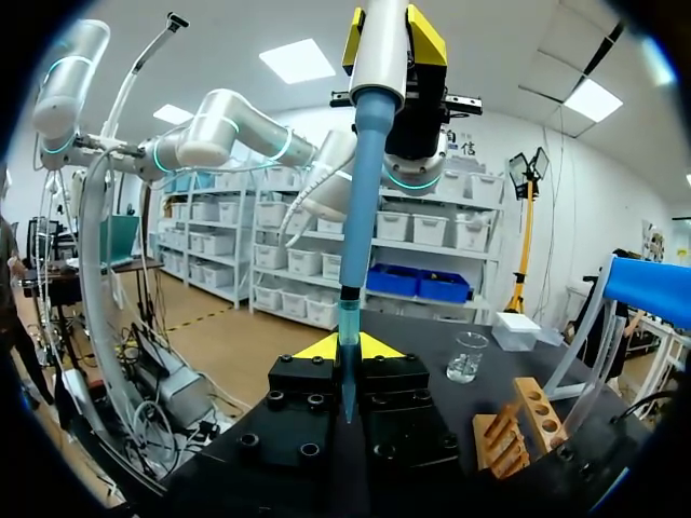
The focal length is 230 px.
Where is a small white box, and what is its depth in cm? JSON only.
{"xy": [430, 227], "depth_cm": 174.3}
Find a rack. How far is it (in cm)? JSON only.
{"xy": [235, 291], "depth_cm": 234.2}
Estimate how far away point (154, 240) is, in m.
3.162
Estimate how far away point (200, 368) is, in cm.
117.0
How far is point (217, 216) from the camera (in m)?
2.752
